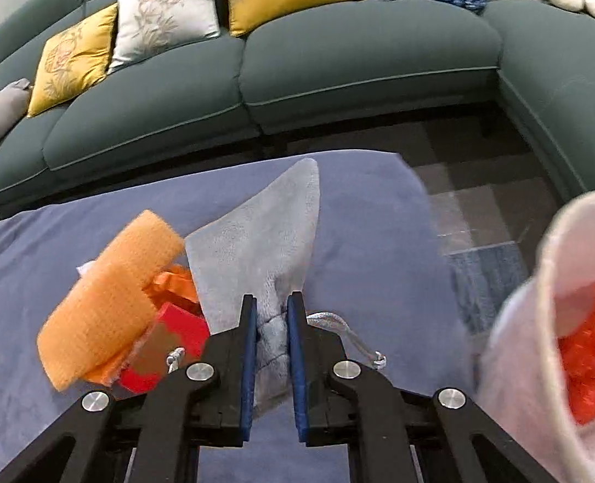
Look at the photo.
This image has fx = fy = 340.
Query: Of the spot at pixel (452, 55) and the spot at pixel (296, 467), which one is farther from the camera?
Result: Between the spot at pixel (296, 467) and the spot at pixel (452, 55), the one lying at greater depth is the spot at pixel (452, 55).
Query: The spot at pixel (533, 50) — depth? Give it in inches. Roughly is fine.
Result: By my estimate, the spot at pixel (533, 50) is 22 inches from the camera.
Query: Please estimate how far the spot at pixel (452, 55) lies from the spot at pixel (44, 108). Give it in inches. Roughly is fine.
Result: The distance from the spot at pixel (452, 55) to the spot at pixel (44, 108) is 56 inches.
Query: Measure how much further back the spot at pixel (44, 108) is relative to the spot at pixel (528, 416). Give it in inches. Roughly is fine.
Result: The spot at pixel (44, 108) is more remote from the camera than the spot at pixel (528, 416) by 33 inches.
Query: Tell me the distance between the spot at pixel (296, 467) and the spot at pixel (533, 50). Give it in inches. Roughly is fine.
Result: From the spot at pixel (296, 467) to the spot at pixel (533, 50) it is 36 inches.
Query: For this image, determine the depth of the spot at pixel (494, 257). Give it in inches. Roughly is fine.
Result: From where the picture was taken, the spot at pixel (494, 257) is about 29 inches away.
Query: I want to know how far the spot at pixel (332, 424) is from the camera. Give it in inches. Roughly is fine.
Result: The spot at pixel (332, 424) is at a depth of 3 inches.
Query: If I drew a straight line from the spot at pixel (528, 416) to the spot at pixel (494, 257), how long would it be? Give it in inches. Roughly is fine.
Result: The spot at pixel (528, 416) and the spot at pixel (494, 257) sit about 27 inches from each other.
